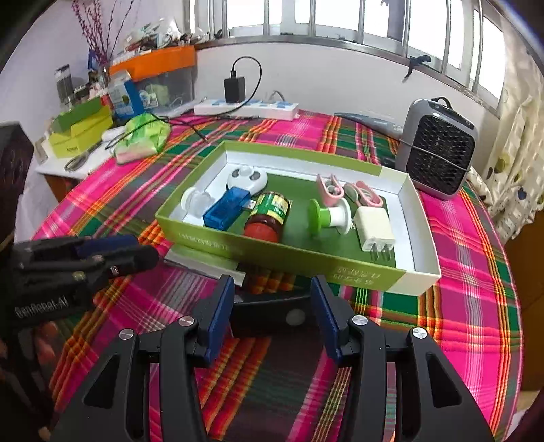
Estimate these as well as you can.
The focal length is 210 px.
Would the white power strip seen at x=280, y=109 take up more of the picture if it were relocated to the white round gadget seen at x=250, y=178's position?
yes
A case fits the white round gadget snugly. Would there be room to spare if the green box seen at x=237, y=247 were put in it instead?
no
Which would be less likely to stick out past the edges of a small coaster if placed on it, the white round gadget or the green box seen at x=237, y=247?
the white round gadget
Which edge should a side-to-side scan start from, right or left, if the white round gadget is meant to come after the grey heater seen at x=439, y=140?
right
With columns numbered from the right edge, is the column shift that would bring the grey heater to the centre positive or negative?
positive
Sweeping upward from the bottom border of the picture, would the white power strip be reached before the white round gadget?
no
